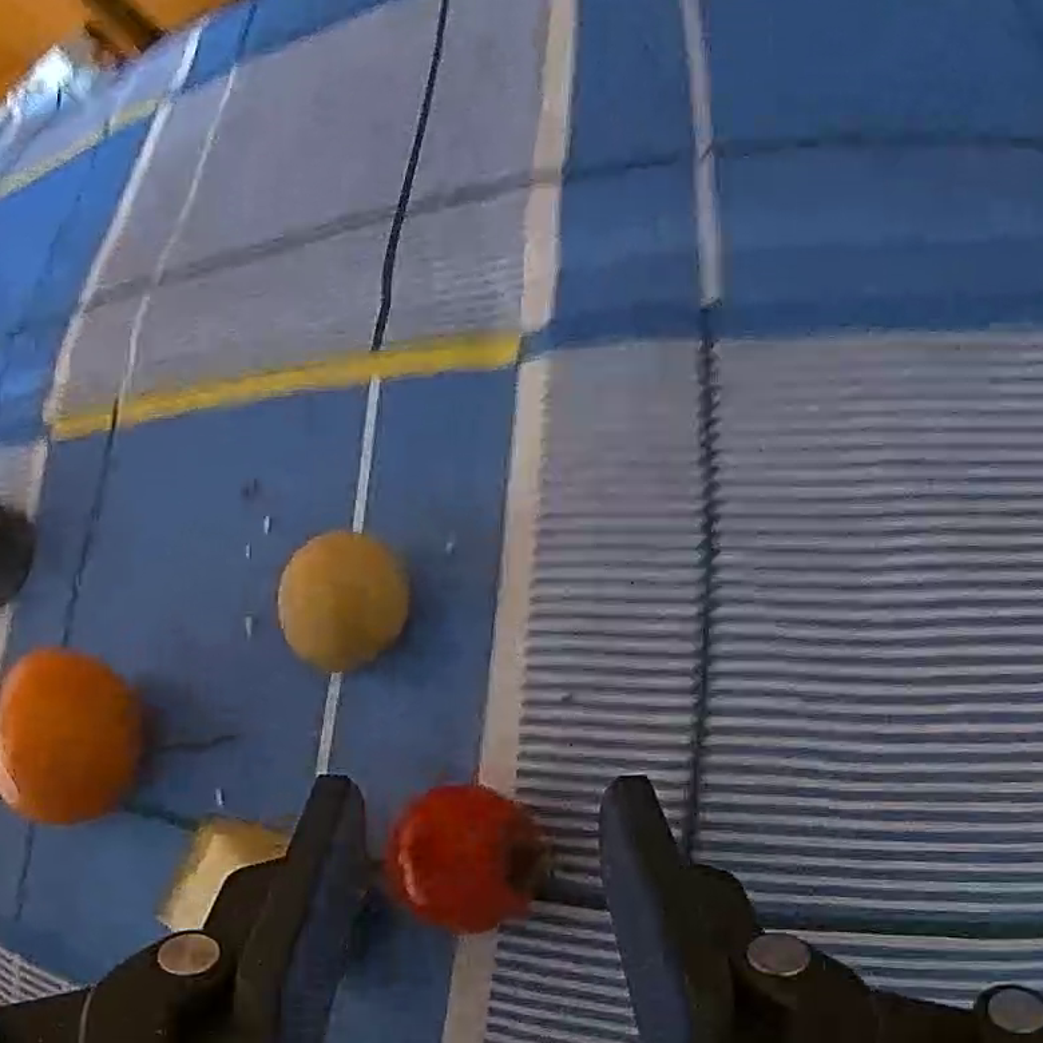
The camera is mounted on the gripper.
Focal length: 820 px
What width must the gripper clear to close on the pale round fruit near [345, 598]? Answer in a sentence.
The pale round fruit near [345, 598] has a width of 0.026 m.
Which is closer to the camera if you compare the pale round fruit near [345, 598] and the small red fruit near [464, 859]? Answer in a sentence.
Of the two, the pale round fruit near [345, 598] and the small red fruit near [464, 859], the one nearest the camera is the small red fruit.
